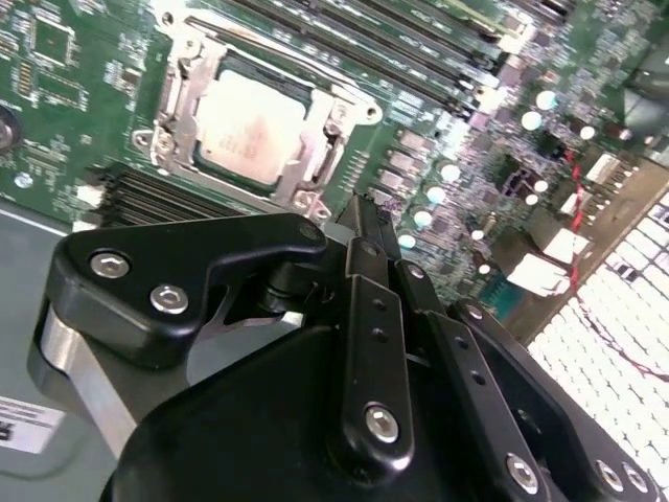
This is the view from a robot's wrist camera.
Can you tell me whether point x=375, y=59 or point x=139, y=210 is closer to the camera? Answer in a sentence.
Measured from the camera, the closer of point x=375, y=59 and point x=139, y=210 is point x=375, y=59.
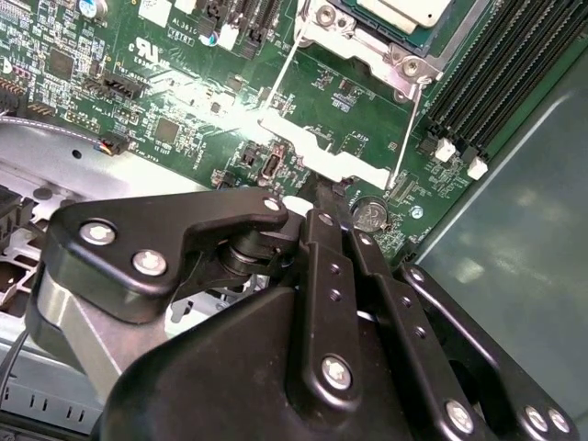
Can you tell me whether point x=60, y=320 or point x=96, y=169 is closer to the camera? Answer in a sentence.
Measured from the camera, the closer of point x=60, y=320 and point x=96, y=169 is point x=60, y=320.
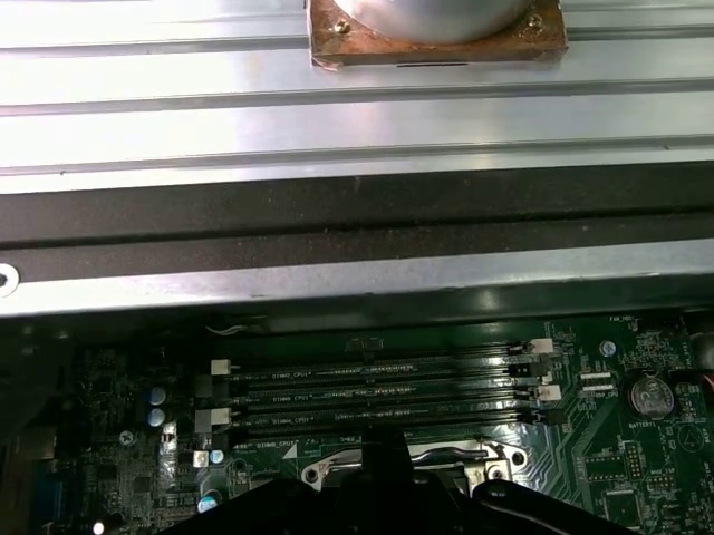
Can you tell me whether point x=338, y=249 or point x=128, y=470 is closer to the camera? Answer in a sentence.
Measured from the camera, the closer of point x=338, y=249 and point x=128, y=470 is point x=338, y=249.
